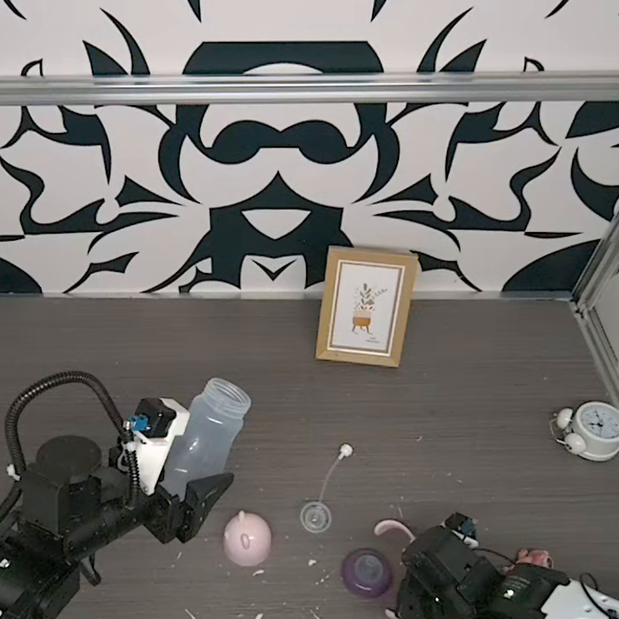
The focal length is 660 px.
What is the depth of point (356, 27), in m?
0.896
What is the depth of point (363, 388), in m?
1.093
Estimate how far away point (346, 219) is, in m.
1.161
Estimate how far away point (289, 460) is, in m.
1.014
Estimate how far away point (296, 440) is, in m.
1.025
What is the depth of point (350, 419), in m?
1.076
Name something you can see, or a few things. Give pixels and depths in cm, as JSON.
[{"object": "white alarm clock", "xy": [596, 429], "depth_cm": 100.1}, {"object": "pink bottle cap dome", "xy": [247, 538], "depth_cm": 88.2}, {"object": "wooden picture frame", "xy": [368, 294], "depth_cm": 109.1}]
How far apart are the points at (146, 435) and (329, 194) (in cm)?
64.7
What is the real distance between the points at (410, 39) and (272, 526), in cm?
70.3
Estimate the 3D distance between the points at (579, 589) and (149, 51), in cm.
83.6
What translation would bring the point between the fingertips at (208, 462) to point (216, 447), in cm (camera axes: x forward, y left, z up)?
-4.8, -1.1, 2.3
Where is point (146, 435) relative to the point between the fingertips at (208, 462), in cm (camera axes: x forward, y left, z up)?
-11.9, 5.2, 4.2
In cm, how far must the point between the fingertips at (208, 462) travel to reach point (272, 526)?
22.6
